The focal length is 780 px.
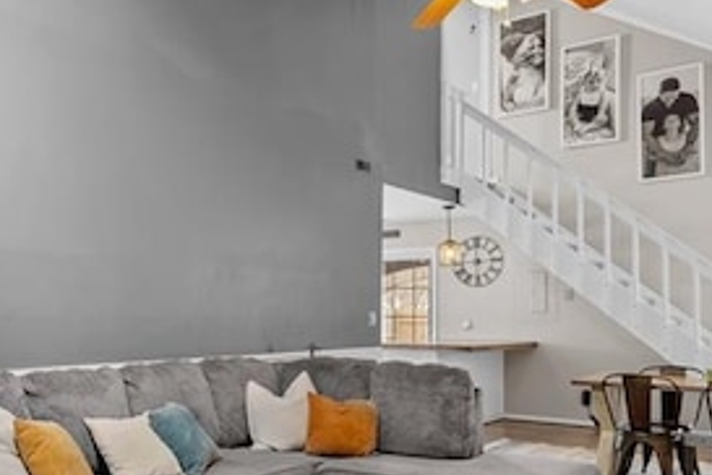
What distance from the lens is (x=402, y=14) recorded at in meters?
7.62

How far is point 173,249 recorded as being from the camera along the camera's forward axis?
15.9ft

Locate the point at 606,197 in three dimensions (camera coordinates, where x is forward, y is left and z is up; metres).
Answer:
(8.81, -2.42, 0.36)

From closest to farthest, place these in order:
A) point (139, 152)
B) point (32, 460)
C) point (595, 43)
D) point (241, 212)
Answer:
point (32, 460)
point (139, 152)
point (241, 212)
point (595, 43)

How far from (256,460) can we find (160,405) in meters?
0.59

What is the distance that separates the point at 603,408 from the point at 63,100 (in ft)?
14.1

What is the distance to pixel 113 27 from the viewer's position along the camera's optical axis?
4551 millimetres

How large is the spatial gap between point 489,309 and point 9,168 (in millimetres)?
7197

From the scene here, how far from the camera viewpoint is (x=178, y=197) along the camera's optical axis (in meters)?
4.94

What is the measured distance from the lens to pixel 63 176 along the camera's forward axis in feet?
13.5

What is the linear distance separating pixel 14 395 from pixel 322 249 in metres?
3.35

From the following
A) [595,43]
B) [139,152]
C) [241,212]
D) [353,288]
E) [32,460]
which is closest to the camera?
[32,460]

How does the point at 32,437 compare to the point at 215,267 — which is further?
the point at 215,267

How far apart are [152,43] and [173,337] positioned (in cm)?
184

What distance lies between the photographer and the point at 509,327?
9.91 metres

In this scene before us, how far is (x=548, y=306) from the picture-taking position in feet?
31.9

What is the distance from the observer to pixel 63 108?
4.13m

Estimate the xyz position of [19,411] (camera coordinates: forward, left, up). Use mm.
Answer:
(3254, 1508, -776)

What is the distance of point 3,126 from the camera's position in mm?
3770

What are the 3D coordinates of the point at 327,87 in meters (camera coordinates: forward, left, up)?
(6.53, 0.28, 1.18)

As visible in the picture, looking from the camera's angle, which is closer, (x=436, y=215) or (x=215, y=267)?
(x=215, y=267)

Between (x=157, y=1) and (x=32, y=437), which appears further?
(x=157, y=1)

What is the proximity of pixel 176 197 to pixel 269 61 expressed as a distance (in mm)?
1496
